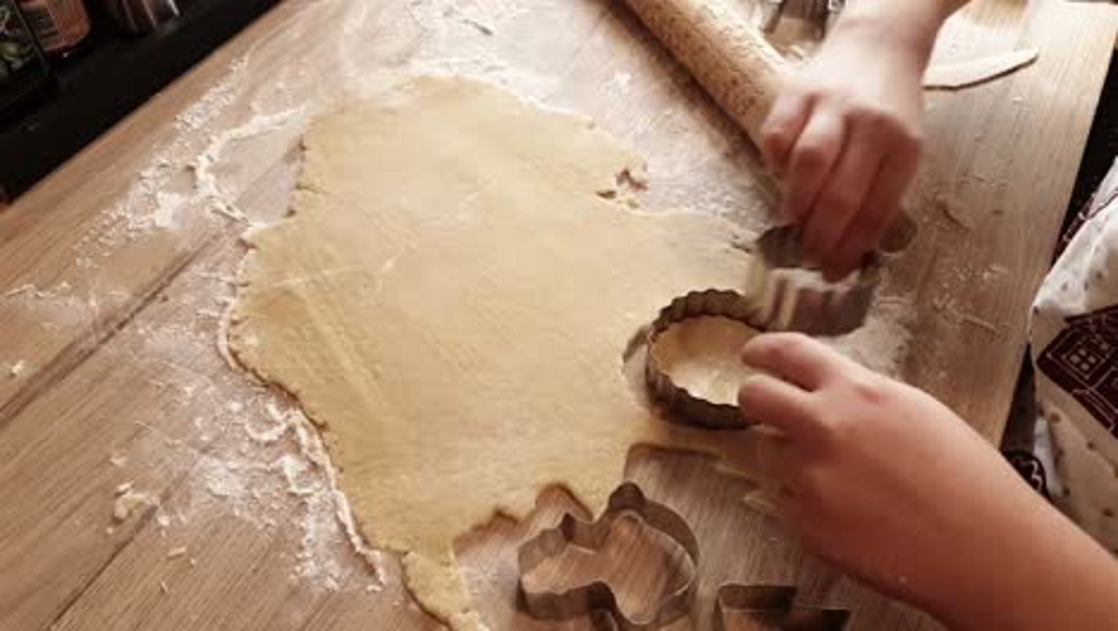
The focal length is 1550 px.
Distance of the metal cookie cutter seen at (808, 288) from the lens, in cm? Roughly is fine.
Around 73 cm.
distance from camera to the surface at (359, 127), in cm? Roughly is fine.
Around 84 cm.
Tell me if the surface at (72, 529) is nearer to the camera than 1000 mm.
Yes.
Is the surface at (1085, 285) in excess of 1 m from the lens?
No.
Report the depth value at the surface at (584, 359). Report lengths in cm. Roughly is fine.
Around 73 cm.
